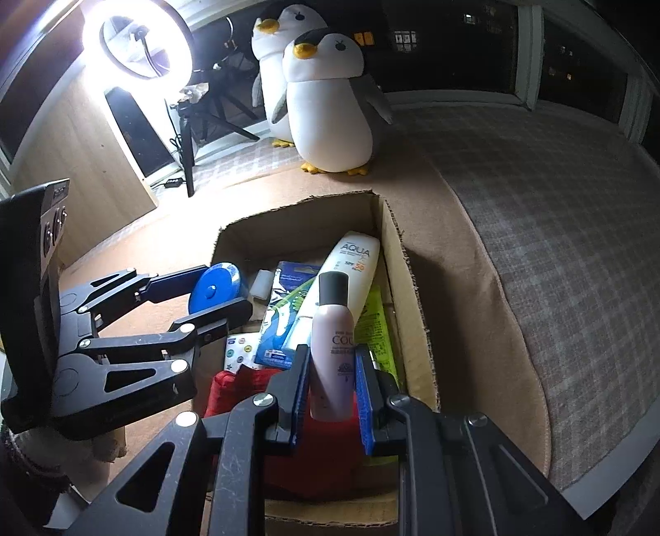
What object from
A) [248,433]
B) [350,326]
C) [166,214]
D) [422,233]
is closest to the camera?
[248,433]

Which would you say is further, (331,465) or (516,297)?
(516,297)

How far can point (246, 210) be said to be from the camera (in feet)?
1.144

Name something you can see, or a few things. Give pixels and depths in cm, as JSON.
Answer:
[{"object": "pale pink lotion bottle", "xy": [332, 351], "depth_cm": 10.8}]

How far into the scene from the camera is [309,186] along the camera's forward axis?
342 millimetres

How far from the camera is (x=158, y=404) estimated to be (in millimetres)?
81

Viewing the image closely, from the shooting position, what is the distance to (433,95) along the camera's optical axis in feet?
1.404

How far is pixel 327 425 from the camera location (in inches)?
5.29

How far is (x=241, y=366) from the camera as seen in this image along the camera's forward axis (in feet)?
0.462

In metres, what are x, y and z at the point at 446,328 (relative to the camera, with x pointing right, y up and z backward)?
(0.102, -0.038, -0.209)

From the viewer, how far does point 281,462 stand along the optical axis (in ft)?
0.443

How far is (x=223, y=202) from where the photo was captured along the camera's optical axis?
375 millimetres

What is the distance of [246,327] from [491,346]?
0.235 metres

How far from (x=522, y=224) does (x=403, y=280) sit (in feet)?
0.665

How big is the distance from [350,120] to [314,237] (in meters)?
0.152

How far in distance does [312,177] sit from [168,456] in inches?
14.50

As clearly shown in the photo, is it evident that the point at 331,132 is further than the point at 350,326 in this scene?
Yes

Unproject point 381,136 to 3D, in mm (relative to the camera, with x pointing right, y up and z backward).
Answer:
(68, 202, -297)
